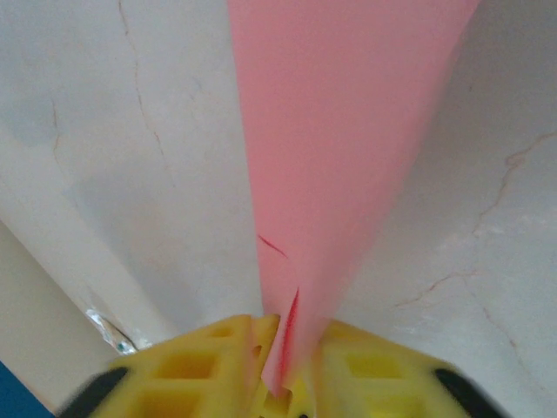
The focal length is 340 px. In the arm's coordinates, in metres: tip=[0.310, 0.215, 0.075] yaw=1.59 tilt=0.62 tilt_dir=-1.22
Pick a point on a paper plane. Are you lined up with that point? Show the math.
Paper plane: at (339, 148)
Going straight down, the gripper lands at: (368, 216)
Gap right in the picture ≈ -0.016 m
Gap up in the picture ≈ 0.025 m
Picture right, in the arm's axes = (cos(yaw), sin(yaw)) = (cos(1.59), sin(1.59)) = (-0.019, 1.000)
Picture up, in the arm's axes = (-sin(yaw), cos(yaw)) = (-1.000, -0.019)
Move = gap right * picture right + gap up * picture up = -0.016 * (-0.019, 1.000) + 0.025 * (-1.000, -0.019) = (-0.025, -0.016) m
Goal = tip + move = (0.310, 0.215) + (-0.025, -0.016) = (0.285, 0.199) m
Distance to move = sqrt((-0.025)^2 + (-0.016)^2) = 0.030 m
Lined up (within 0.02 m)? 0.030 >= 0.02, so no
